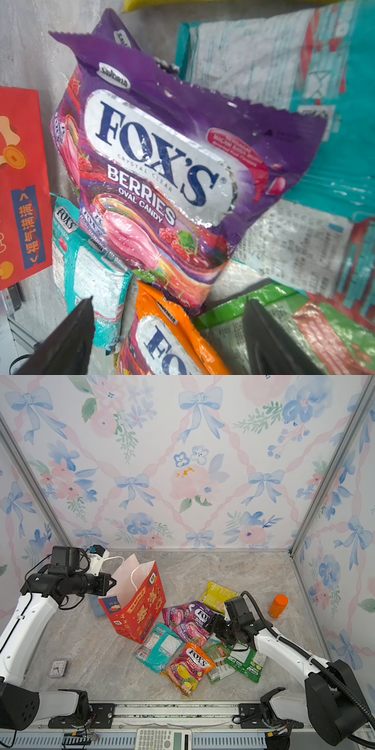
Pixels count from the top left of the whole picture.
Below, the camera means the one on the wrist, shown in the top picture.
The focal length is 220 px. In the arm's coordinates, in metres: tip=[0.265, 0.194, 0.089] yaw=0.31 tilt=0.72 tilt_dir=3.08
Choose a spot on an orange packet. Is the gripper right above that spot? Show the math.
Orange packet: at (170, 337)
Spot straight below the gripper: (211, 267)
Offset right in the picture ≈ -0.035 m
Offset up in the picture ≈ -0.074 m
Picture right, in the arm's axes = (cos(yaw), sin(yaw)) = (cos(0.31), sin(0.31)) = (0.952, 0.305)
Picture up, in the arm's axes = (-sin(yaw), cos(yaw)) = (-0.305, 0.952)
Move = offset right · picture right + offset up · picture up = -0.035 · (0.952, 0.305) + (-0.074) · (-0.305, 0.952) = (-0.011, -0.081) m
Target = tip + move = (0.265, 0.194) + (-0.011, -0.081) = (0.254, 0.113) m
Distance to move = √((-0.011)² + (-0.081)²) = 0.082 m
Lined up (within 0.02 m)? 0.082 ≥ 0.02, so no
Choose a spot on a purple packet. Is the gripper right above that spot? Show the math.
Purple packet: at (160, 164)
Spot straight below the gripper: (211, 267)
Offset right in the picture ≈ -0.025 m
Offset up in the picture ≈ 0.054 m
Picture right, in the arm's axes = (cos(yaw), sin(yaw)) = (cos(0.31), sin(0.31)) = (0.952, 0.305)
Picture up, in the arm's axes = (-sin(yaw), cos(yaw)) = (-0.305, 0.952)
Move = offset right · picture right + offset up · picture up = -0.025 · (0.952, 0.305) + 0.054 · (-0.305, 0.952) = (-0.040, 0.044) m
Target = tip + move = (0.265, 0.194) + (-0.040, 0.044) = (0.225, 0.238) m
Distance to move = √((-0.040)² + 0.044²) = 0.059 m
Lined up (within 0.02 m)? 0.059 ≥ 0.02, so no
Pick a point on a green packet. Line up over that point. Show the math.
Green packet: at (351, 344)
Spot straight below the gripper: (211, 267)
Offset right in the picture ≈ 0.065 m
Offset up in the picture ≈ -0.028 m
Picture right, in the arm's axes = (cos(yaw), sin(yaw)) = (cos(0.31), sin(0.31)) = (0.952, 0.305)
Picture up, in the arm's axes = (-sin(yaw), cos(yaw)) = (-0.305, 0.952)
Move = offset right · picture right + offset up · picture up = 0.065 · (0.952, 0.305) + (-0.028) · (-0.305, 0.952) = (0.070, -0.007) m
Target = tip + move = (0.265, 0.194) + (0.070, -0.007) = (0.335, 0.187) m
Distance to move = √(0.070² + (-0.007)²) = 0.070 m
Lined up already (within 0.02 m)? 0.070 ≥ 0.02, so no
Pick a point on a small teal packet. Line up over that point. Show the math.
Small teal packet: at (88, 278)
Spot straight below the gripper: (211, 267)
Offset right in the picture ≈ -0.136 m
Offset up in the picture ≈ -0.065 m
Picture right, in the arm's axes = (cos(yaw), sin(yaw)) = (cos(0.31), sin(0.31)) = (0.952, 0.305)
Picture up, in the arm's axes = (-sin(yaw), cos(yaw)) = (-0.305, 0.952)
Move = offset right · picture right + offset up · picture up = -0.136 · (0.952, 0.305) + (-0.065) · (-0.305, 0.952) = (-0.110, -0.103) m
Target = tip + move = (0.265, 0.194) + (-0.110, -0.103) = (0.155, 0.091) m
Distance to move = √((-0.110)² + (-0.103)²) = 0.151 m
Lined up already (within 0.02 m)? 0.151 ≥ 0.02, so no
